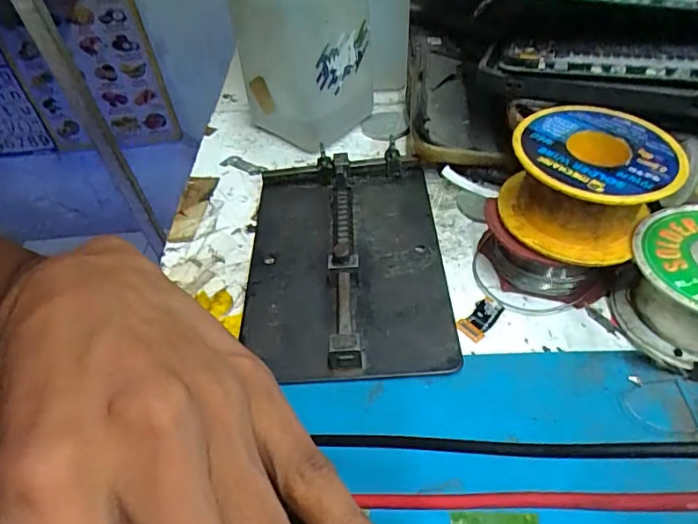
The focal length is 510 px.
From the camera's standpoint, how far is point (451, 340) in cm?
18.1

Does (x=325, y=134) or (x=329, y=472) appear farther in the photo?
(x=325, y=134)

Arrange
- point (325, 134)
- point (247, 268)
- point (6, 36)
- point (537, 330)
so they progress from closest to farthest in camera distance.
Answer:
point (537, 330), point (247, 268), point (325, 134), point (6, 36)

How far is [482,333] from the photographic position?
18.7cm

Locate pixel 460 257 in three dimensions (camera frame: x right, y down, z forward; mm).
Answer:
(46, -2, 214)

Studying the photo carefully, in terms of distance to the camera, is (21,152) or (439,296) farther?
(21,152)

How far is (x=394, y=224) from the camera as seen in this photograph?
226mm

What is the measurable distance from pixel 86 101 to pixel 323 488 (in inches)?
42.73

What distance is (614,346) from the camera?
0.588ft

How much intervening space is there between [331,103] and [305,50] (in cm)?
3.4

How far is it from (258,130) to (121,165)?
96.6cm

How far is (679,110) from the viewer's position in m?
0.194

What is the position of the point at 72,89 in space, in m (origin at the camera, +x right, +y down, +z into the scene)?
(-0.533, -0.333, 0.990)

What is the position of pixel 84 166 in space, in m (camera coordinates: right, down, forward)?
(-0.807, -0.292, 1.569)

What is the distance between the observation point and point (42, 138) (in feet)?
4.987

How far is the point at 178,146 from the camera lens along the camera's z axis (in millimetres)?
1520

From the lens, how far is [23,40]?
130.0cm

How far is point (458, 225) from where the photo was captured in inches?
8.94

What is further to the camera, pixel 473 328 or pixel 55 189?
pixel 55 189

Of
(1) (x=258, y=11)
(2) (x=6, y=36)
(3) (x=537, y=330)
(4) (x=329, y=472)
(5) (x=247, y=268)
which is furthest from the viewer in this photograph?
(2) (x=6, y=36)

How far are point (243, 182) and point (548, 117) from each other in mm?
149

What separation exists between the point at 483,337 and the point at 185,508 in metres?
0.117

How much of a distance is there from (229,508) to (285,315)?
90 millimetres
